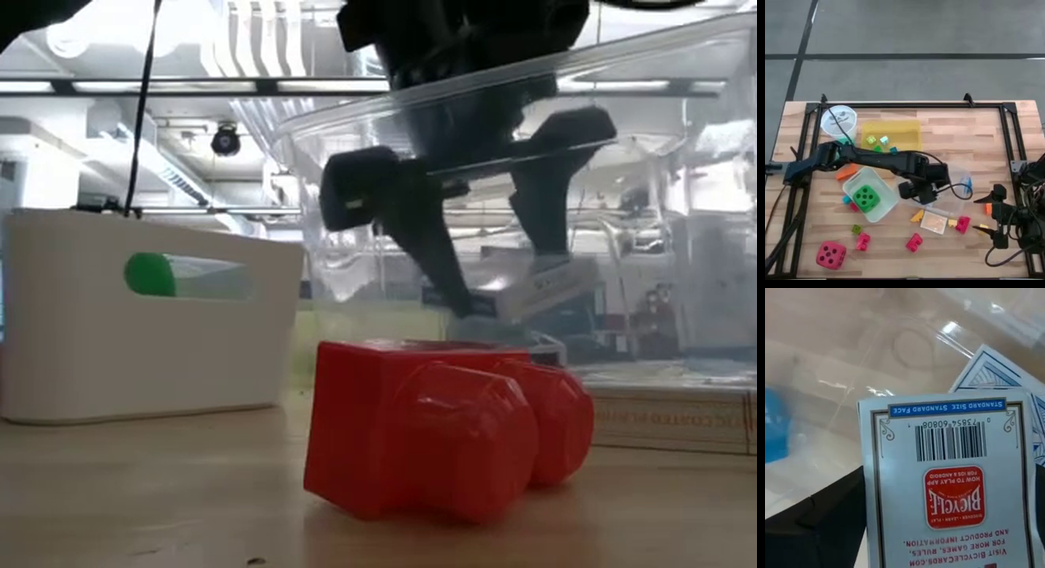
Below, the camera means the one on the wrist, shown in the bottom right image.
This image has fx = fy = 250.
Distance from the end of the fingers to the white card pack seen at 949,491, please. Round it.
Approximately 0.02 m
